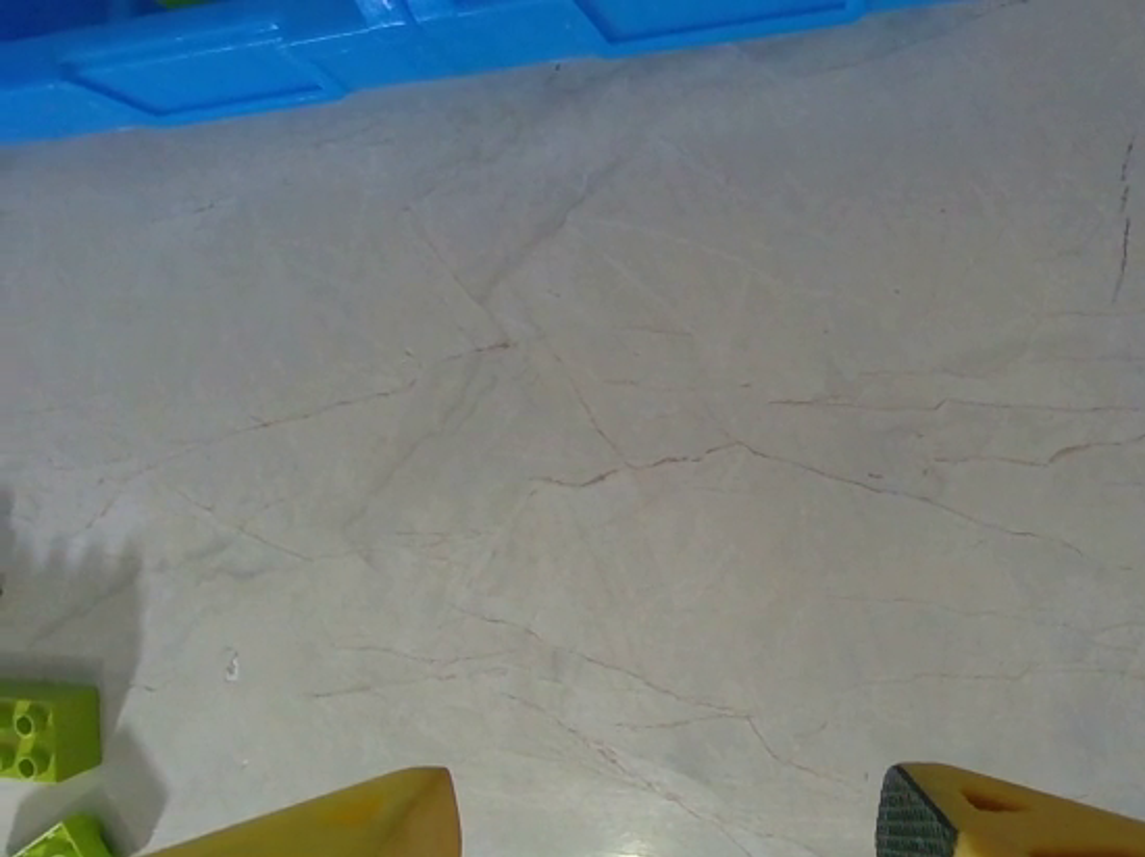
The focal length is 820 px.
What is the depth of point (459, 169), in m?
0.268
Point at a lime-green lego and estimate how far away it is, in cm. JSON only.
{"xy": [48, 718], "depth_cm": 30.0}
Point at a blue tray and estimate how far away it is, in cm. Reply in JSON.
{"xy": [86, 63], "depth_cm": 23.4}
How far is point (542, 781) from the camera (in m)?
0.277
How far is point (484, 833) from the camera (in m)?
0.284
